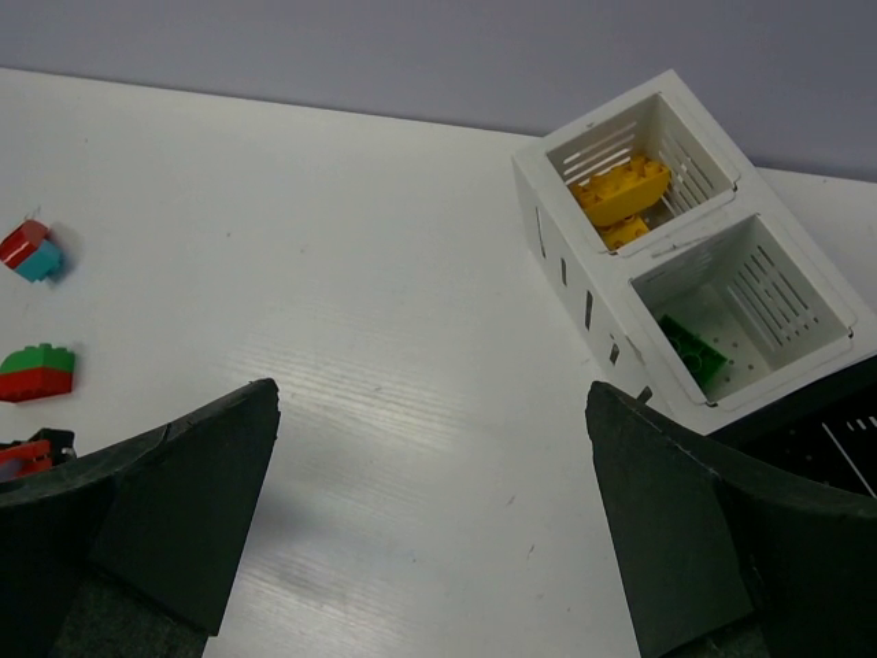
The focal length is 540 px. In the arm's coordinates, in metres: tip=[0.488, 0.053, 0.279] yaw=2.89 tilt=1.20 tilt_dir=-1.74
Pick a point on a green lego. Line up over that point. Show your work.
Green lego: pixel (702, 359)
Going straight down, the gripper lands at: (520, 461)
Gap right in the picture ≈ 0.124 m
Gap up in the picture ≈ 0.058 m
Picture right, in the arm's axes = (cos(yaw), sin(yaw)) = (cos(2.89), sin(2.89)) = (-0.969, 0.249)
Picture up, in the arm's axes = (-sin(yaw), cos(yaw)) = (-0.249, -0.969)
Move = gap right × picture right + gap up × picture up = 0.124 × (-0.969, 0.249) + 0.058 × (-0.249, -0.969) = (-0.135, -0.025) m
Goal = tip + move = (0.488, 0.053) + (-0.135, -0.025) = (0.353, 0.028) m
Length of the move = √((-0.135)² + (-0.025)²) = 0.137 m
Lined up before moving (within 0.02 m)? 0.137 ≥ 0.02, so no
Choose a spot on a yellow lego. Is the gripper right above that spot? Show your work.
Yellow lego: pixel (632, 185)
Going straight down, the gripper lands at: (520, 461)
Gap right in the picture ≈ 0.087 m
Gap up in the picture ≈ 0.165 m
Picture right, in the arm's axes = (cos(yaw), sin(yaw)) = (cos(2.89), sin(2.89)) = (-0.969, 0.249)
Picture up, in the arm's axes = (-sin(yaw), cos(yaw)) = (-0.249, -0.969)
Move = gap right × picture right + gap up × picture up = 0.087 × (-0.969, 0.249) + 0.165 × (-0.249, -0.969) = (-0.125, -0.138) m
Goal = tip + move = (0.488, 0.053) + (-0.125, -0.138) = (0.363, -0.085) m
Length of the move = √((-0.125)² + (-0.138)²) = 0.186 m
Lined up (within 0.02 m)? 0.186 ≥ 0.02, so no
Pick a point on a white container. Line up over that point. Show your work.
White container: pixel (726, 263)
Going straight down, the gripper lands at: (520, 461)
Gap right in the picture ≈ 0.140 m
Gap up in the picture ≈ 0.111 m
Picture right, in the arm's axes = (cos(yaw), sin(yaw)) = (cos(2.89), sin(2.89)) = (-0.969, 0.249)
Picture up, in the arm's axes = (-sin(yaw), cos(yaw)) = (-0.249, -0.969)
Move = gap right × picture right + gap up × picture up = 0.140 × (-0.969, 0.249) + 0.111 × (-0.249, -0.969) = (-0.163, -0.073) m
Goal = tip + move = (0.488, 0.053) + (-0.163, -0.073) = (0.325, -0.020) m
Length of the move = √((-0.163)² + (-0.073)²) = 0.179 m
Lined up before moving (within 0.02 m)? 0.179 ≥ 0.02, so no
